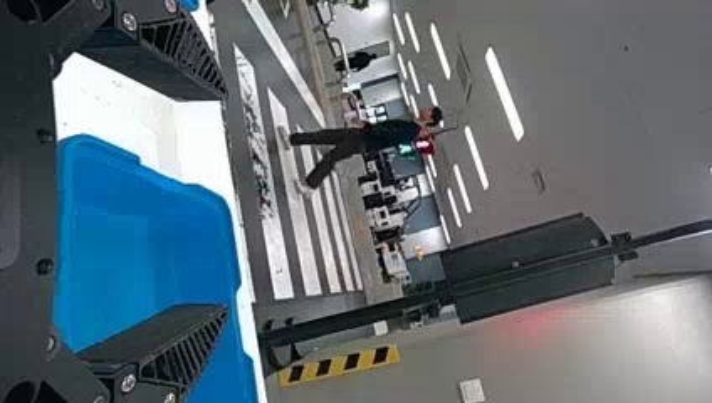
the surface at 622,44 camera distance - 2.44 metres.
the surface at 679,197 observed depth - 2.28 metres.
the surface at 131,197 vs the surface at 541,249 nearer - The surface at 131,197.
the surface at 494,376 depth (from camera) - 2.15 metres.
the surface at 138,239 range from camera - 0.42 metres.
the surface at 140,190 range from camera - 0.37 metres.
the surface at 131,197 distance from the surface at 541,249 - 1.66 metres.
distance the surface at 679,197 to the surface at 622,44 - 1.08 metres.
